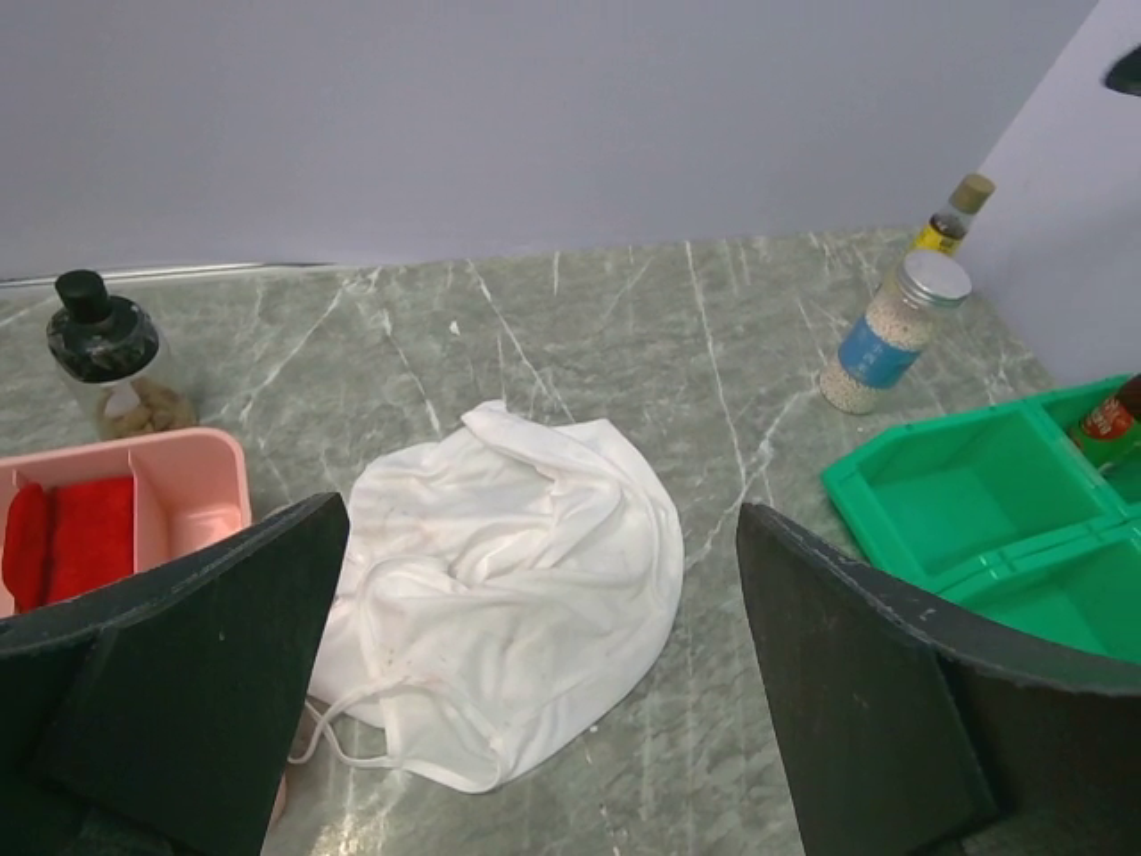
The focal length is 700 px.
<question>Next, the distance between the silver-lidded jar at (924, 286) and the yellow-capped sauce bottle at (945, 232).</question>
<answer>0.179 metres</answer>
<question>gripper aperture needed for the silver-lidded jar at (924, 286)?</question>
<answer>0.055 metres</answer>
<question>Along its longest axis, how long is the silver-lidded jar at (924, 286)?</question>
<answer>0.155 metres</answer>
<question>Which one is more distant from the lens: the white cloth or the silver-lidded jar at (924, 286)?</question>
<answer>The silver-lidded jar</answer>
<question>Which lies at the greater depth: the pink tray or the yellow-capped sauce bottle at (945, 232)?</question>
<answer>The yellow-capped sauce bottle</answer>
